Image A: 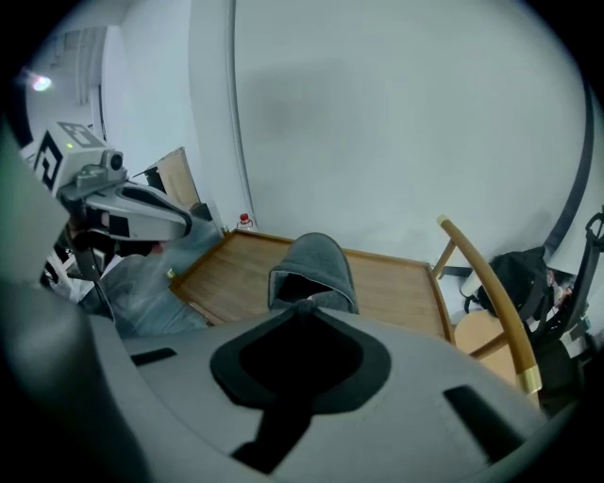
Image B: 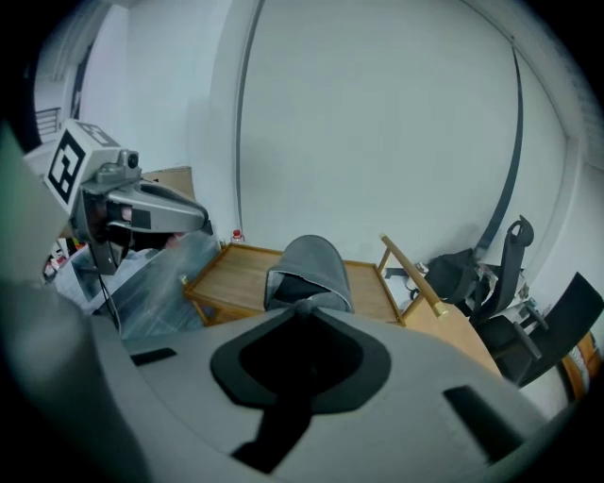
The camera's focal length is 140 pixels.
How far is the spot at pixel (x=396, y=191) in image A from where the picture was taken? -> 41.5 cm, roughly.
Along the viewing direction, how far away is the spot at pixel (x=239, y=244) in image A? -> Roughly 44.8 cm.
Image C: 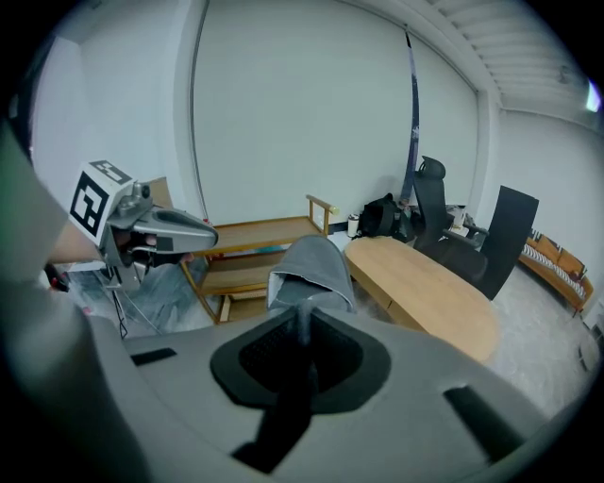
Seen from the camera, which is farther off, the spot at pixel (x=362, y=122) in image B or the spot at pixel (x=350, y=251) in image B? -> That would be the spot at pixel (x=350, y=251) in image B.
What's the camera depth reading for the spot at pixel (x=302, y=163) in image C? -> The spot at pixel (x=302, y=163) in image C sits about 89.9 cm away.
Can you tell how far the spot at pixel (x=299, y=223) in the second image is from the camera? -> I'd estimate 69.8 cm.
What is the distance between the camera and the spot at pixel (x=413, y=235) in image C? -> The camera is 95.3 cm from the spot at pixel (x=413, y=235) in image C.
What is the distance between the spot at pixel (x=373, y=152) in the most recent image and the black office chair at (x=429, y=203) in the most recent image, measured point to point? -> I get 60.3 cm.
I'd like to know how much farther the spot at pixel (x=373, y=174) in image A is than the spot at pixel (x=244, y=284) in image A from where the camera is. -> The spot at pixel (x=373, y=174) in image A sits 8.7 cm further back.
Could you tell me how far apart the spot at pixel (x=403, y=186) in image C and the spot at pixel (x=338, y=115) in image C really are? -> About 94.1 cm apart.
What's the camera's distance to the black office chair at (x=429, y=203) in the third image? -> 86.9 cm or so.
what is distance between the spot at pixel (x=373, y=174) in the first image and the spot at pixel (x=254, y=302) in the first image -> Looks like 49.5 cm.
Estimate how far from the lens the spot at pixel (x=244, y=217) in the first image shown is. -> About 53.3 cm from the camera.
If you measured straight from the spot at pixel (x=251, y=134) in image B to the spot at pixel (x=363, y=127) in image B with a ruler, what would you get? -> About 47.9 cm.
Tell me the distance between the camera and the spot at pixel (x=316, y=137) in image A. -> Looks like 39.4 cm.
